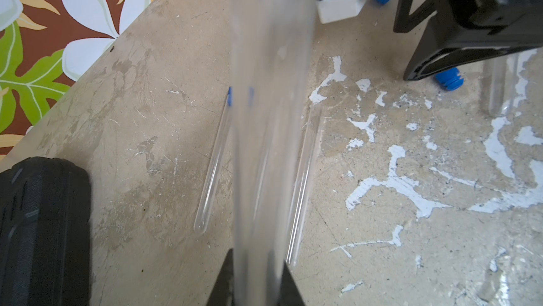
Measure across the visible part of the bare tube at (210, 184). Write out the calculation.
Physical size ≈ 15.1 cm
Opposite edges: (199, 233), (230, 98)
Size in the image = √((230 − 199)² + (233 − 98)²) = 139 px
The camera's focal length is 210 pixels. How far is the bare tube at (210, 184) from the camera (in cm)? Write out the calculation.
Distance = focal length × physical size / size in the image = 210 × 15.1 / 139 = 22.8 cm
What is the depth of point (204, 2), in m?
0.36
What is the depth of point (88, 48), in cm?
40.4
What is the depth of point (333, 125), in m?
0.22
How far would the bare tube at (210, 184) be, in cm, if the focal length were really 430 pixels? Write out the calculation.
Distance = focal length × physical size / size in the image = 430 × 15.1 / 139 = 46.7 cm
